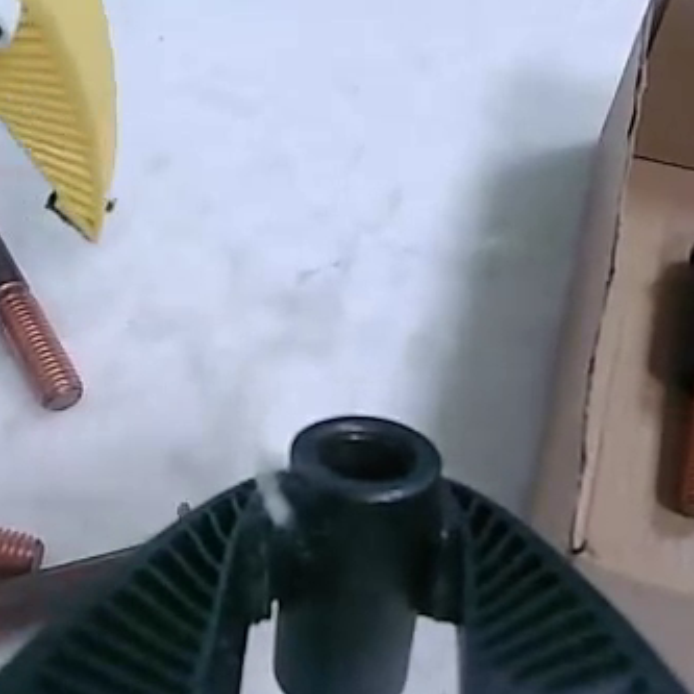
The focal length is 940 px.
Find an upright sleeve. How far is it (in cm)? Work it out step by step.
Pixel: (347, 649)
Edges: (274, 566), (436, 569)
Apparent span = √((436 - 274)² + (569 - 566)²) = 162 px
True span ≈ 2.1 cm
Depth = focal length × true span / apparent span = 940 × 2.1 / 162 = 12.2 cm
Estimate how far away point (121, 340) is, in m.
0.21
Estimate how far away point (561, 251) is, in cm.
23.6
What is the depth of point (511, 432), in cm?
20.7
